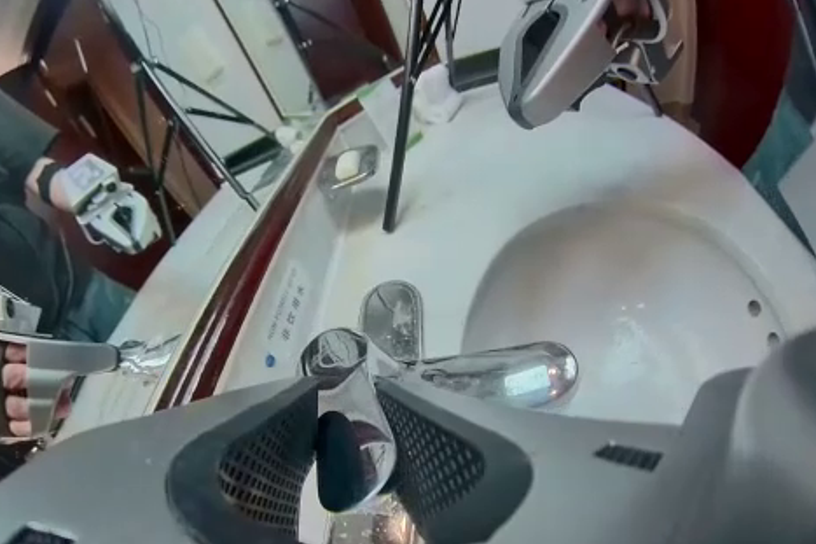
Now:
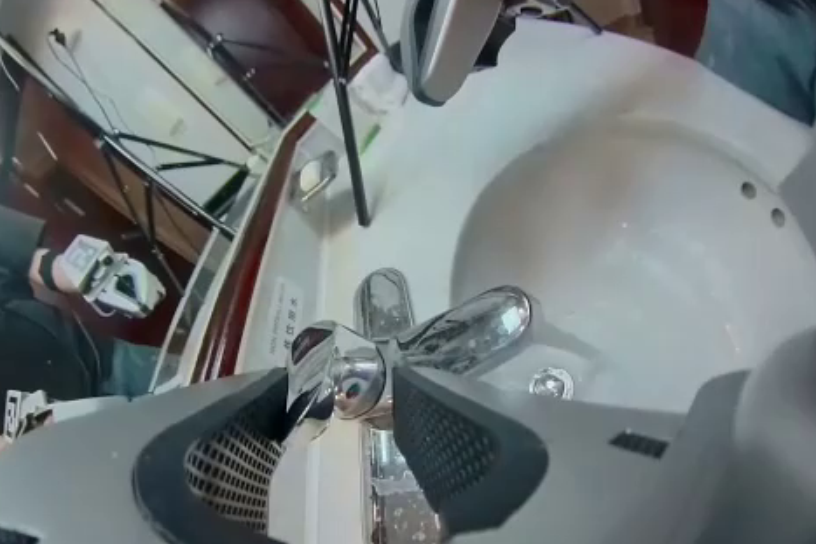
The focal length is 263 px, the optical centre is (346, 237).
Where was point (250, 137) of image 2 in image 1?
[286, 107]
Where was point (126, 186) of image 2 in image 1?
[149, 119]
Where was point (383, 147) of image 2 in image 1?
[421, 158]
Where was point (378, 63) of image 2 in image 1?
[437, 73]
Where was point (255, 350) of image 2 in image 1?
[255, 333]
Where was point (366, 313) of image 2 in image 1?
[368, 321]
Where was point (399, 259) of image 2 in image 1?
[417, 276]
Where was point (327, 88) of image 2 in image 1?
[383, 82]
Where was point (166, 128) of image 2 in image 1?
[205, 73]
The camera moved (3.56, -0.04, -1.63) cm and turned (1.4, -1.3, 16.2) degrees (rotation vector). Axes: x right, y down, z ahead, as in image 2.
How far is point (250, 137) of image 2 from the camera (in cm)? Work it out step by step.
In image 1: (286, 107)
Lens distortion: too large to triangulate
Estimated depth ≈ 78.4 cm
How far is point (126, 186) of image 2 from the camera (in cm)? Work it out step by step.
In image 1: (149, 119)
Lens distortion: too large to triangulate
Estimated depth ≈ 52.3 cm
